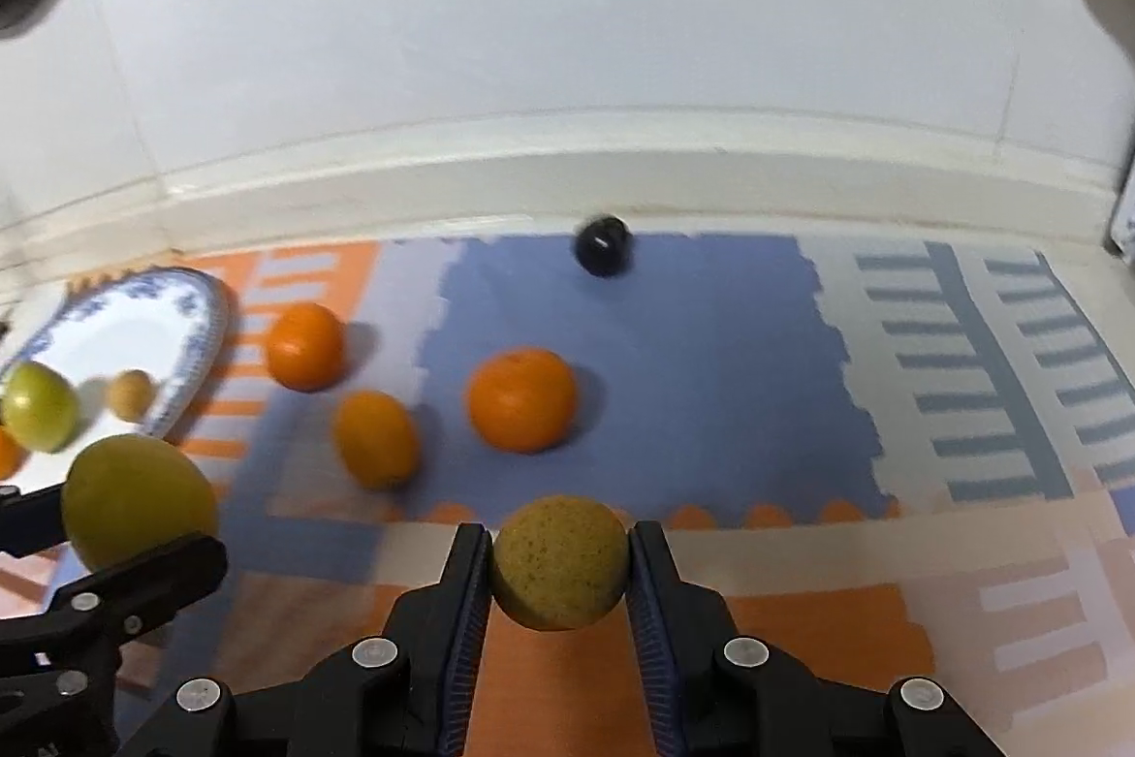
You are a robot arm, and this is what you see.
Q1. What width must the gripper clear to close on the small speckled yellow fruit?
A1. That'd be about 2.6 cm.

